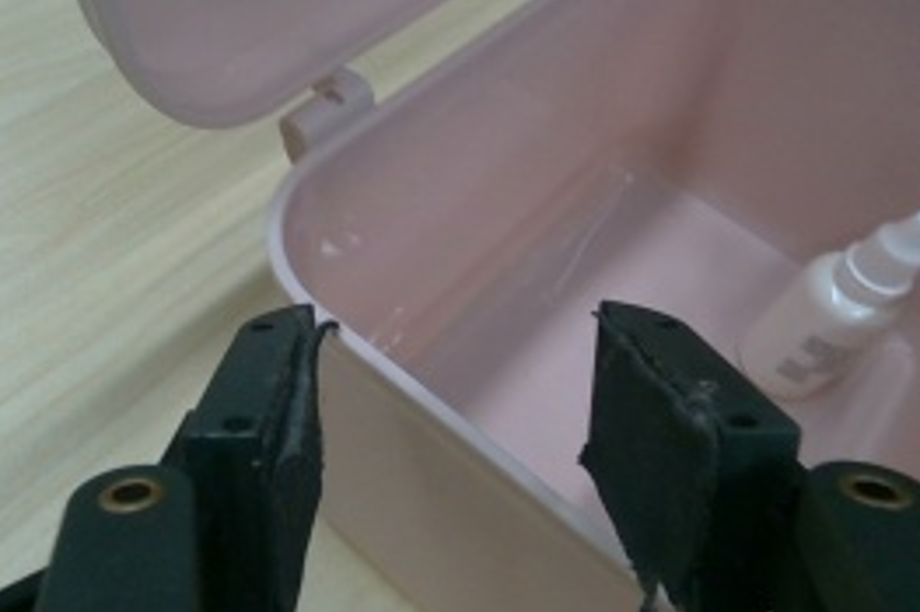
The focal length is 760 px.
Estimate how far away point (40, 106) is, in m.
0.321
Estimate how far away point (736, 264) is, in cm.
30.4
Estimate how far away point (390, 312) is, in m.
0.238
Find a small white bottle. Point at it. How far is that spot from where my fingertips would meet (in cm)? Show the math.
Where the fingertips would meet: at (467, 351), depth ~ 11.2 cm
Small white bottle: at (841, 299), depth ~ 23.4 cm
Forward = object depth - fingertip depth = 23.4 - 11.2 = 12.2 cm
Right of the fingertips ~ 12.8 cm
Down from the fingertips ~ -0.9 cm
Total distance = sqrt(forward**2 + right**2 + down**2) = sqrt(12.2**2 + 12.8**2 + (-0.9)**2) = 17.7 cm
